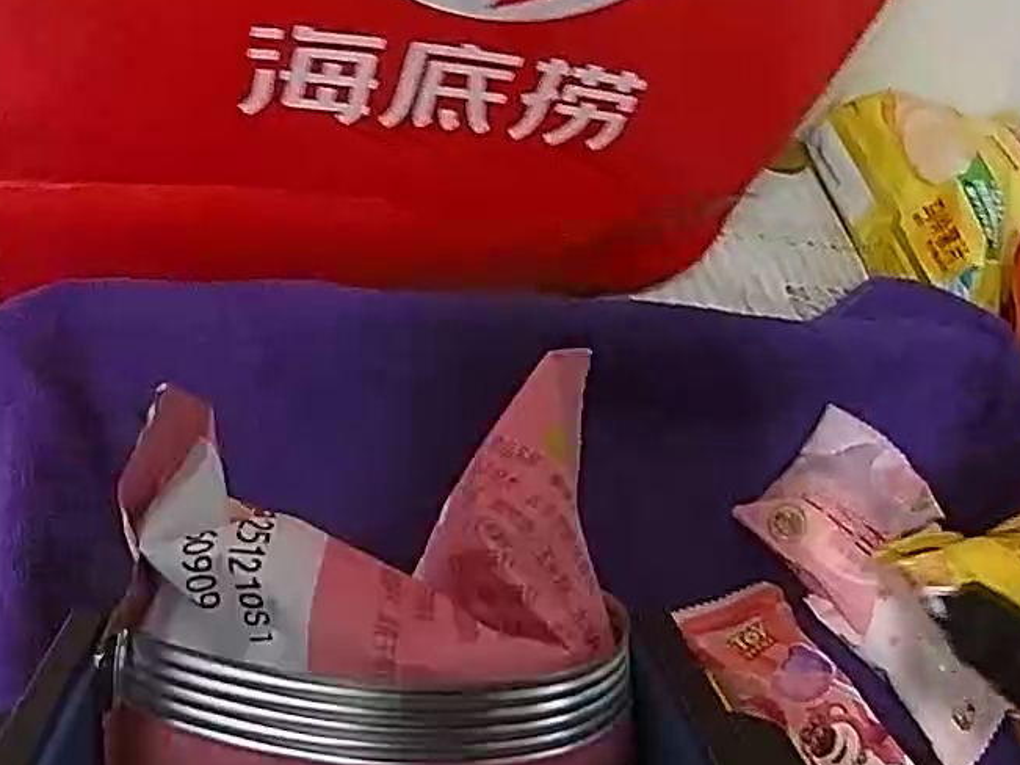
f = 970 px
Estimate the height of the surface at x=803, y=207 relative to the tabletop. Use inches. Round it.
0 inches

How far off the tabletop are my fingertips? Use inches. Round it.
4 inches

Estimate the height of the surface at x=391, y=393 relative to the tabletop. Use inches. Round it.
1 inch

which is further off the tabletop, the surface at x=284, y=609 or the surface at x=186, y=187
the surface at x=284, y=609

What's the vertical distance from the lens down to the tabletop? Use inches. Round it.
9 inches

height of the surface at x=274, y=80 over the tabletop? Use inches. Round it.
3 inches

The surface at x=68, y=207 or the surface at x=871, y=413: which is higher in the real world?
the surface at x=68, y=207

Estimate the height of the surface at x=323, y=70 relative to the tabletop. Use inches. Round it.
4 inches

